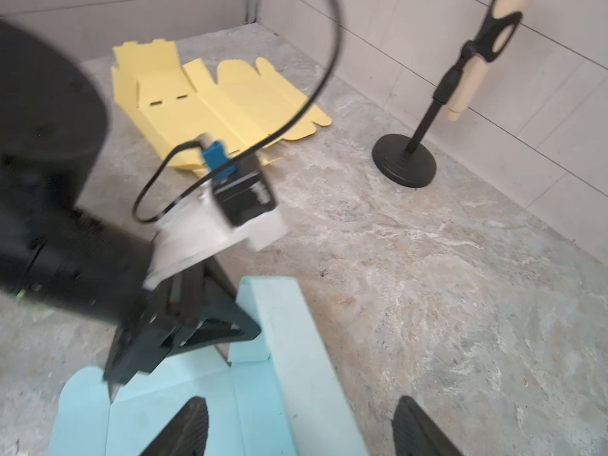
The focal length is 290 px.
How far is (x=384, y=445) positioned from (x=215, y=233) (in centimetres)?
24.9

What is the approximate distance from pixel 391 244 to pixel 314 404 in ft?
0.949

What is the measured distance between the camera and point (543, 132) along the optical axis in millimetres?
505

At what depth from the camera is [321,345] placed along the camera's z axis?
19.2 centimetres

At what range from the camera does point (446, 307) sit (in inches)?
14.82

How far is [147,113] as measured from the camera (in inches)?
17.81

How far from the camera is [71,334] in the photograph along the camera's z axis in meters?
0.259

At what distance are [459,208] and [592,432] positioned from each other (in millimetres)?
305

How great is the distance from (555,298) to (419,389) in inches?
11.06

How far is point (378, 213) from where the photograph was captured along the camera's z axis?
446mm

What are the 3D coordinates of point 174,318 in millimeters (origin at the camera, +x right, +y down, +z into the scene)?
(-73, 48, 158)

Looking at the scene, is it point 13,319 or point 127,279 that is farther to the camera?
point 13,319

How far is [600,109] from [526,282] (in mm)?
260

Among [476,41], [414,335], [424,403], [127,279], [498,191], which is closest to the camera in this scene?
[127,279]

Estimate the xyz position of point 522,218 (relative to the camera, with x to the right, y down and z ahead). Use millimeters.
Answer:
(381, -14, 525)

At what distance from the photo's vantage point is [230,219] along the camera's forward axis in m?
0.168

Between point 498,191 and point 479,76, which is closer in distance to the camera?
point 479,76

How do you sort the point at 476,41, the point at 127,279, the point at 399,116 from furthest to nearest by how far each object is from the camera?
the point at 399,116 > the point at 476,41 > the point at 127,279

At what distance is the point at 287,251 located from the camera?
0.368 metres

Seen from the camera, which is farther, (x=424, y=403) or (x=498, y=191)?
(x=498, y=191)

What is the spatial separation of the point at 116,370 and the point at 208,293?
0.214ft

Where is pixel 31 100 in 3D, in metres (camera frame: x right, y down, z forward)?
(-0.093, -0.041, 0.099)

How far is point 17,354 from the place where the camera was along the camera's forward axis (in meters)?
0.241
